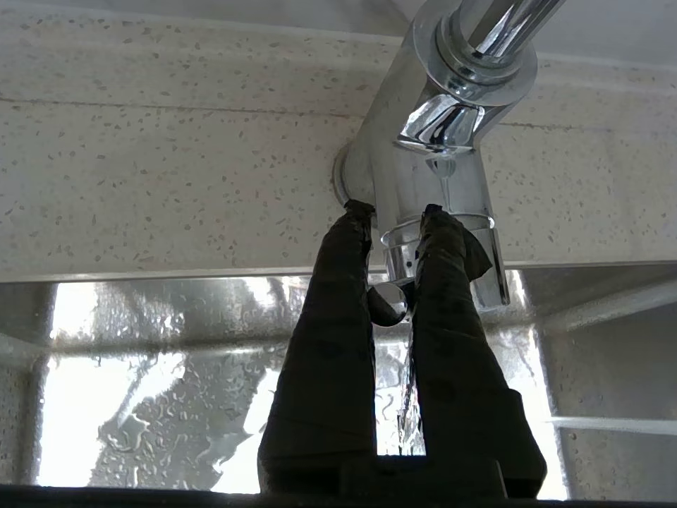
Estimate the camera's range to the surface at (135,243). A rough figure will do.
Answer: 22 centimeters
Estimate the camera's range to the surface at (616,176). A rough figure will do.
Answer: 27 centimeters
Estimate the camera's range to the surface at (362,48). A rough figure will do.
Answer: 24 centimeters
Estimate the camera's range to the surface at (564,258). A rough figure will do.
Answer: 26 centimeters
Estimate the camera's range to the surface at (108,254). A rough figure will do.
Answer: 22 centimeters
Estimate the camera's range to the surface at (166,249). A rough figure will do.
Answer: 22 centimeters
